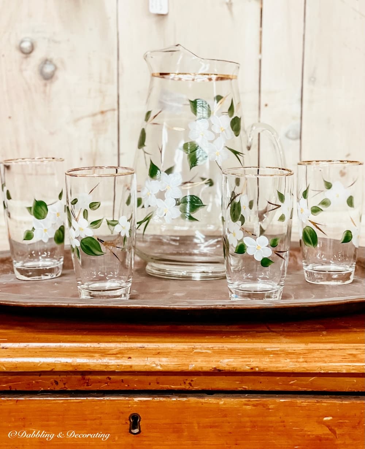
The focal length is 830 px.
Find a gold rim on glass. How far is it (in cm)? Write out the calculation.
Pixel: (257, 175)
Edges: (222, 172), (293, 172)
Span in pixels = 293 - 222 = 71 px
True span ≈ 6.6 cm
Distance from the camera = focal length · true span / span in pixels = 830 · 6.6 / 71 = 77.2 cm
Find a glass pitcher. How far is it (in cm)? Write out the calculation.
Pixel: (188, 161)
Edges: (178, 278), (198, 57)
Span in pixels = √((198 - 178)² + (278 - 57)²) = 222 px
True span ≈ 22.5 cm
Distance from the camera = focal length · true span / span in pixels = 830 · 22.5 / 222 = 84.1 cm
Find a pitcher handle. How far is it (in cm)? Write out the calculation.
Pixel: (273, 138)
Edges: (252, 124), (285, 166)
Span in pixels = √((285 - 252)² + (166 - 124)²) = 53 px
True span ≈ 5.6 cm
Distance from the camera = focal length · true span / span in pixels = 830 · 5.6 / 53 = 87.7 cm
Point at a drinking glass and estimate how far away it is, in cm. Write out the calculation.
Pixel: (102, 229)
Edges: (100, 166), (105, 297)
Span in pixels = √((105 - 100)² + (297 - 166)²) = 131 px
True span ≈ 12.0 cm
Distance from the camera = focal length · true span / span in pixels = 830 · 12.0 / 131 = 76.0 cm
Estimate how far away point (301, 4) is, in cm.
102.5
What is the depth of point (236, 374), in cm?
70.3
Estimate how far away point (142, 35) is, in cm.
102.8
